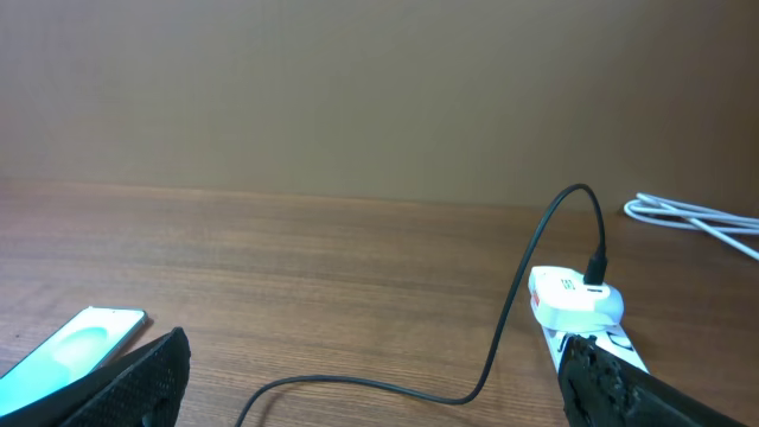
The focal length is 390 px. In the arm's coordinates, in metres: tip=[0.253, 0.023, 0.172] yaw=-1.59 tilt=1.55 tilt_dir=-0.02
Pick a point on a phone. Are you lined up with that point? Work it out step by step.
Phone: pixel (90, 338)
Where the gripper would land if lowered straight down: below the image
Error right in the image ≈ -0.254 m
Error up in the image ≈ 0.185 m
Image right, in the arm's axes = (cos(yaw), sin(yaw)) = (cos(-1.59), sin(-1.59)) = (-0.019, -1.000)
Image up, in the arm's axes = (-sin(yaw), cos(yaw)) = (1.000, -0.019)
Move = error right × image right + error up × image up = -0.254 × (-0.019, -1.000) + 0.185 × (1.000, -0.019) = (0.190, 0.250) m
Goal = tip + move = (0.253, 0.023) + (0.190, 0.250) = (0.443, 0.273) m
Distance to move = √(0.190² + 0.250²) = 0.314 m
Lined up (within 0.02 m)? 0.314 ≥ 0.02, so no
